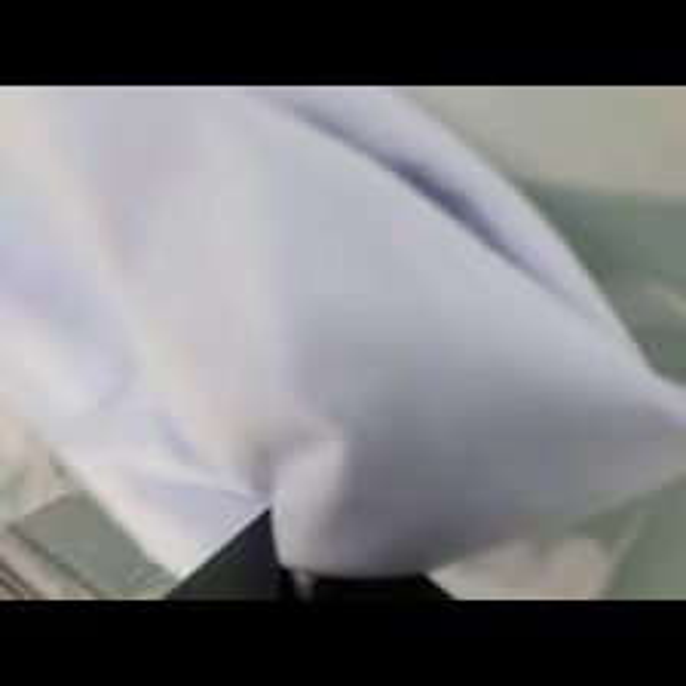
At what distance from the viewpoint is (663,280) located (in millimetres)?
130

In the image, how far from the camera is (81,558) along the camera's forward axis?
439mm

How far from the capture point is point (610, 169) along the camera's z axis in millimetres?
126

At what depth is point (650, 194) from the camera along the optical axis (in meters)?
0.124

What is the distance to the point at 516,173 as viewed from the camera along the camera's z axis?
0.139 metres

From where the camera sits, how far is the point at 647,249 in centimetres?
13.0

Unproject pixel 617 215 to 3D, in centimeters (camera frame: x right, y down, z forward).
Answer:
(5.9, -3.1, 13.0)

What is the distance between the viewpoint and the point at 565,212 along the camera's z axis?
137 millimetres

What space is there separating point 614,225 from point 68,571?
42.7 cm

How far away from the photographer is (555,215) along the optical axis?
5.45 inches

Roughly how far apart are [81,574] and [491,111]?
404 mm

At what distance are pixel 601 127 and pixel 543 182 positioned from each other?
0.015m

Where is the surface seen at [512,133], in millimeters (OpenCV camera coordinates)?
(41, -47, 134)

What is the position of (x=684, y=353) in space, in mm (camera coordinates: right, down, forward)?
(74, -5, 134)

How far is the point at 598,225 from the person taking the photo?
0.437ft
